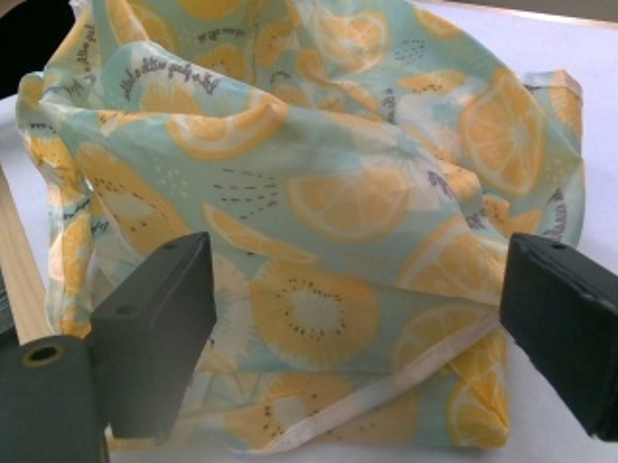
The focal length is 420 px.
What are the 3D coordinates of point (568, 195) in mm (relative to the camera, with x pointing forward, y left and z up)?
(152, -96, 13)

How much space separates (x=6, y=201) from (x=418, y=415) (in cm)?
38.3

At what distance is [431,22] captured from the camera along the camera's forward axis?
0.671 feet

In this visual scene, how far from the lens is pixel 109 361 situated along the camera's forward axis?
68mm

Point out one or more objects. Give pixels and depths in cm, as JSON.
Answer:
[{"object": "fabric", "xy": [337, 211], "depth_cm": 11.8}]

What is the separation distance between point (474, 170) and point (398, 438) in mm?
111

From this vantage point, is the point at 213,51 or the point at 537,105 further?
the point at 213,51

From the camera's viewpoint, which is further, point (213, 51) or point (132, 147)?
point (213, 51)

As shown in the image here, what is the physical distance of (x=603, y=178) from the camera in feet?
0.80

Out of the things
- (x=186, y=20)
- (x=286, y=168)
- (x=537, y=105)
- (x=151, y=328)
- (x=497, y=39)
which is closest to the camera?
(x=151, y=328)

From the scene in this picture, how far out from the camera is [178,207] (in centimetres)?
13.7

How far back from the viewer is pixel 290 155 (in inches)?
4.52

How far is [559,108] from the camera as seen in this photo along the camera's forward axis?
17.6cm

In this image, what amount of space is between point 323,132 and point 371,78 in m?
0.12

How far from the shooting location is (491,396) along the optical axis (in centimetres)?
14.9

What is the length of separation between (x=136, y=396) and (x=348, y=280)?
0.09m

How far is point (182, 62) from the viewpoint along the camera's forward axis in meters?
0.14

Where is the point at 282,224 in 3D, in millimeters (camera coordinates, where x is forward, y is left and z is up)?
(124, 8, 2)
